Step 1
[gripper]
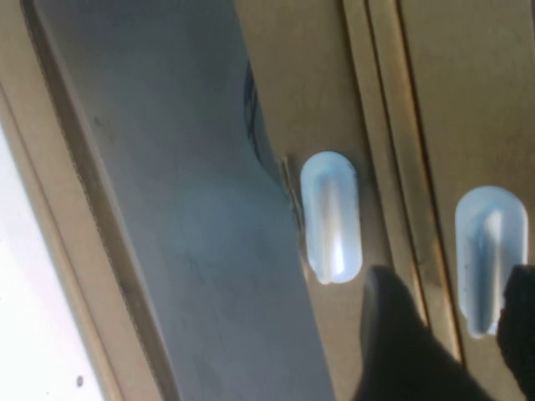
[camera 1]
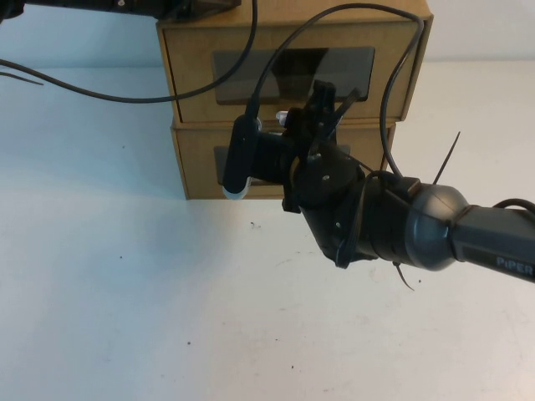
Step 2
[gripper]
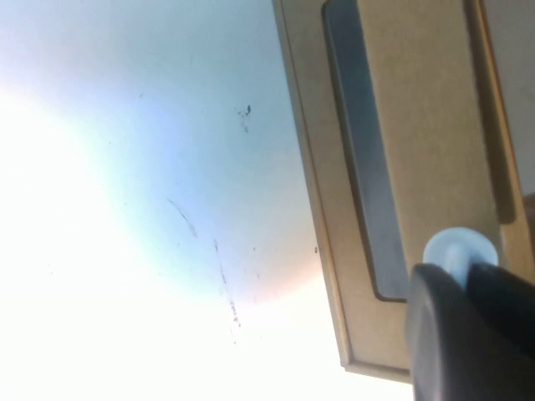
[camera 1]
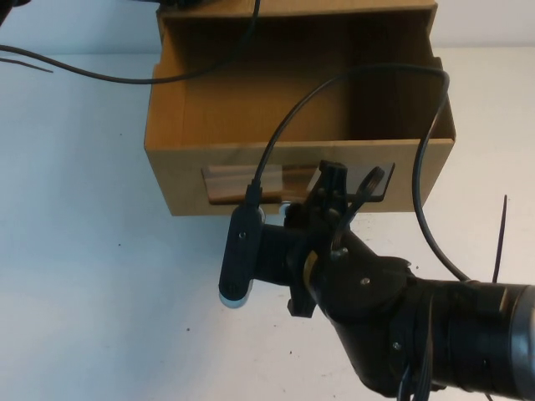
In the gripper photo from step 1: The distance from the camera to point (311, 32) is 12.9 cm.
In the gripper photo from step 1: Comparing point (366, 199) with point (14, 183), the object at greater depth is point (14, 183).
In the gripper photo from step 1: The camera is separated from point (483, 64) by 11.4 cm.
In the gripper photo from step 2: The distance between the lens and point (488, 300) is 9.3 cm.
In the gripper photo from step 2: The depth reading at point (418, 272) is 11.5 cm.
